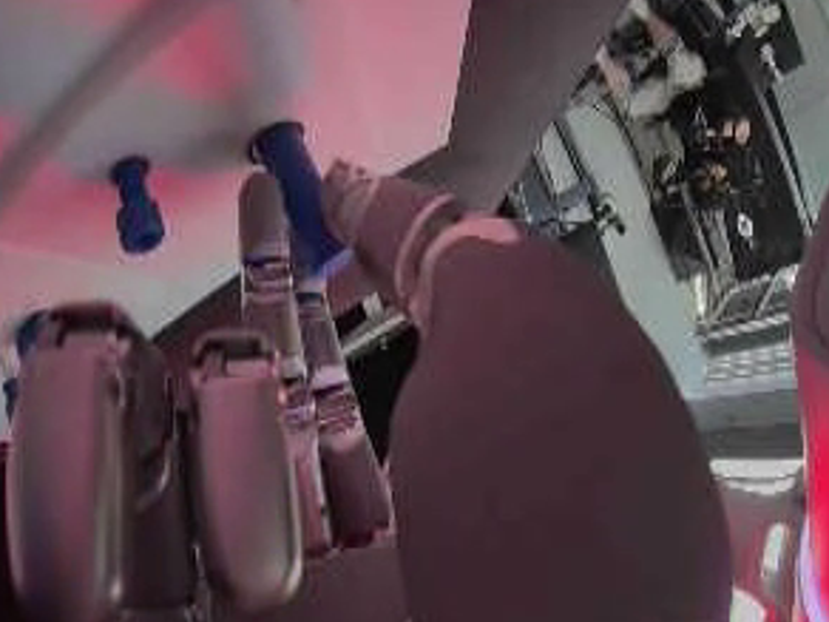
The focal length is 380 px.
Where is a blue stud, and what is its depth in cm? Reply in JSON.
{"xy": [140, 220], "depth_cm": 8.8}
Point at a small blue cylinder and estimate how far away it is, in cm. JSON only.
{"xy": [282, 149], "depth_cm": 11.8}
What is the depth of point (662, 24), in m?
1.694
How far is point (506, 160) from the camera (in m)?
0.343
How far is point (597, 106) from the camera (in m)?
2.566
